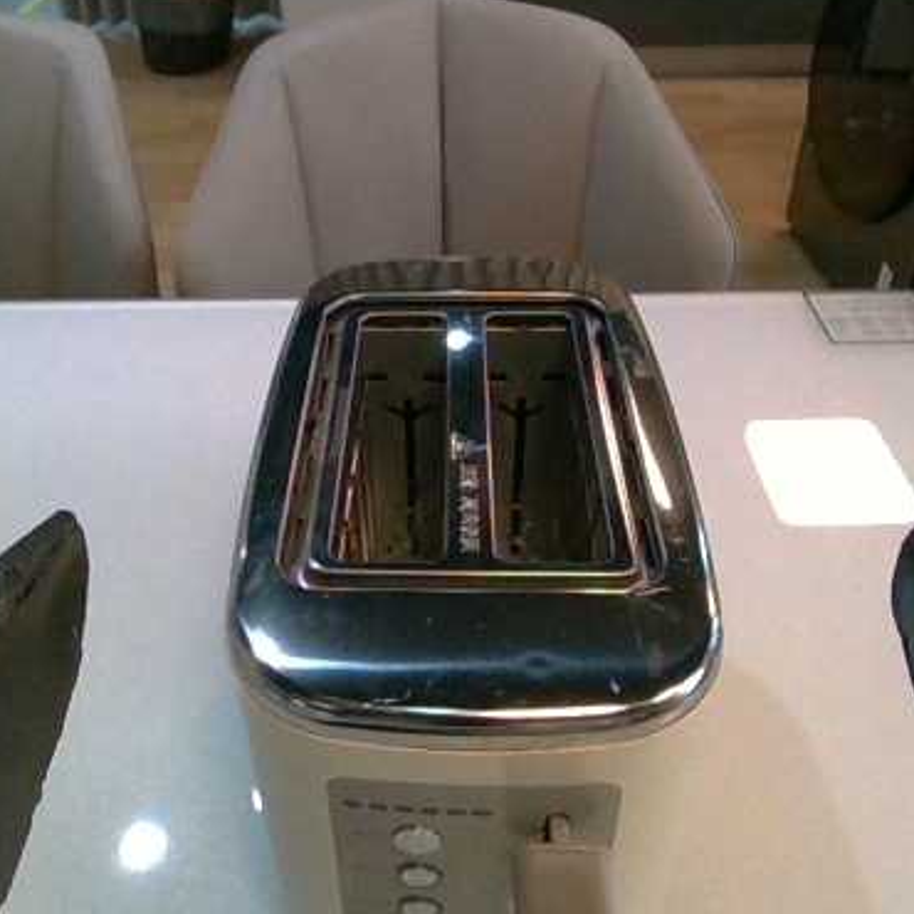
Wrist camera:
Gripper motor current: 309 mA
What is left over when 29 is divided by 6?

The remainder is 5.

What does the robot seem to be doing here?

Approaching or positioning over a toaster

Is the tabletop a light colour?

Yes, it is white.

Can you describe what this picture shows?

A two-slot toaster with a shiny metal top and empty slots stands on a white table, with padded chairs behind it and dark gripper fingers at the sides.

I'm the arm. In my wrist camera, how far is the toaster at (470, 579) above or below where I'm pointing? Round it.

down by 0.14 m

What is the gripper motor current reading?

The gripper motor current is 309 mA.

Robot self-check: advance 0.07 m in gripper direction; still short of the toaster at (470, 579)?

yes

